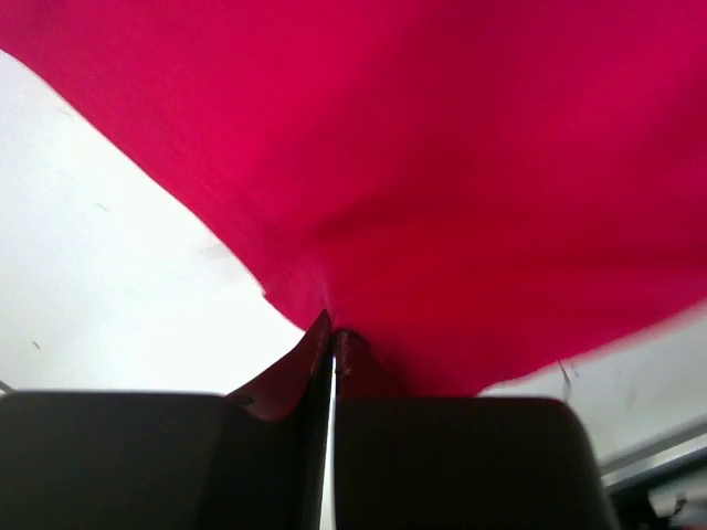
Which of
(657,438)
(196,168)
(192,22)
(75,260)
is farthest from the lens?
(657,438)

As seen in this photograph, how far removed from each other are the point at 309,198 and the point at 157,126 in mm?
72

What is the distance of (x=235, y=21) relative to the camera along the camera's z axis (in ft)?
0.52

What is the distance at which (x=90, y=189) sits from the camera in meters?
0.20

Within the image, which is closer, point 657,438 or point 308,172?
point 308,172

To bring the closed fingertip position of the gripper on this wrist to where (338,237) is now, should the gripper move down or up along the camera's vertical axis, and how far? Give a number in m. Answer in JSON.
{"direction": "up", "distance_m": 0.030}

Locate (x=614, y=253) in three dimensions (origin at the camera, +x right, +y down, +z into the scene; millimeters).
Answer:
(107, -6, 176)

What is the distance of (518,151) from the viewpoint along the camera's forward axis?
17.2 cm

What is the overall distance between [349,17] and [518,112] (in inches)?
2.85

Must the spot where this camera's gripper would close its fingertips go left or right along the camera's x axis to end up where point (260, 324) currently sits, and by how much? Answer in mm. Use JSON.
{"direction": "left", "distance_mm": 43}

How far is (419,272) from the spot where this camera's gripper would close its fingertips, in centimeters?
4.4

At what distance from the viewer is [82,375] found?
10.00 inches

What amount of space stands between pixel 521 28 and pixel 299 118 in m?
0.09

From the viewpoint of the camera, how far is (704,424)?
0.789 feet

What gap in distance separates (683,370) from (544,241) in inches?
4.91

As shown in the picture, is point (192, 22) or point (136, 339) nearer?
point (192, 22)

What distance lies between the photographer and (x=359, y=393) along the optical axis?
0.08m

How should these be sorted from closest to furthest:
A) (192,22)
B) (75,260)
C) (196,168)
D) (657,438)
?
(192,22) → (196,168) → (75,260) → (657,438)

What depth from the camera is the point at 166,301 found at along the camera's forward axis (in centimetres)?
22.6

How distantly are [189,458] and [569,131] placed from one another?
0.18 meters

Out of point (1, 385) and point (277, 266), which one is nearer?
point (277, 266)

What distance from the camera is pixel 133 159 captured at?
7.56 inches

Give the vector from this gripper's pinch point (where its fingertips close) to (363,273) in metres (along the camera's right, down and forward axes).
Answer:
(0.010, -0.015, 0.029)

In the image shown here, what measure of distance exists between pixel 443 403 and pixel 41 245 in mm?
245

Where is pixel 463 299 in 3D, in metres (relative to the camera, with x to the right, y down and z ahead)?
(0.044, 0.012, 0.175)

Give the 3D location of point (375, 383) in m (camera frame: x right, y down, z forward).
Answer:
(0.004, 0.022, 0.084)

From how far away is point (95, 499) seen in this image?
2.9 centimetres
